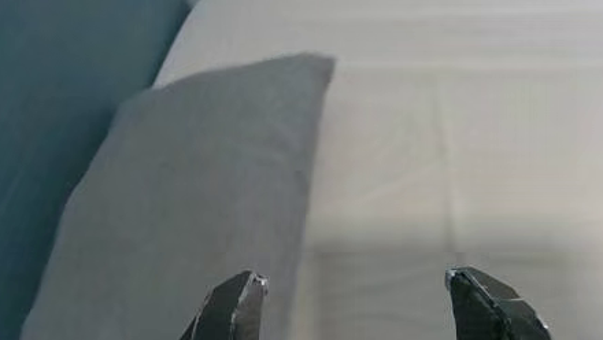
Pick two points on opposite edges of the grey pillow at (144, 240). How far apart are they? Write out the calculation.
Physical size ≈ 20.7 cm
Edge pixels: (59, 228), (297, 264)
Apparent size = √((297 − 59)² + (264 − 228)²) = 241 px
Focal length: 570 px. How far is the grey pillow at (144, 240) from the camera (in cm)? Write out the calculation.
Depth = focal length × physical size / apparent size = 570 × 20.7 / 241 = 49.0 cm
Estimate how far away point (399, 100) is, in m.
0.622
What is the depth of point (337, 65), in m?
0.698
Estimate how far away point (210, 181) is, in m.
0.465
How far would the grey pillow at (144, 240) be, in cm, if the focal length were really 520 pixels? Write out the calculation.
Depth = focal length × physical size / apparent size = 520 × 20.7 / 241 = 44.7 cm
